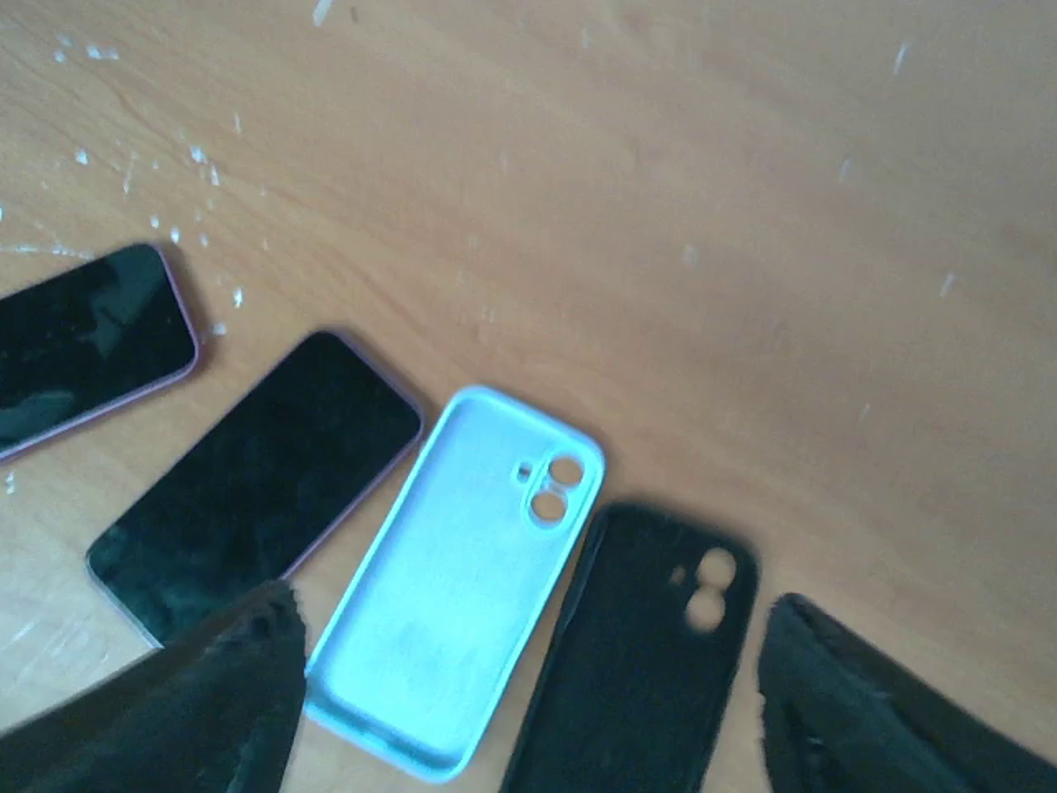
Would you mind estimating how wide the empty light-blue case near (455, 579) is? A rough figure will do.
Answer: 8 centimeters
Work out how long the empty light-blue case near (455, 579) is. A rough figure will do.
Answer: 16 centimeters
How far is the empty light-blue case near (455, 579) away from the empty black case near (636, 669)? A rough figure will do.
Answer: 9 centimeters
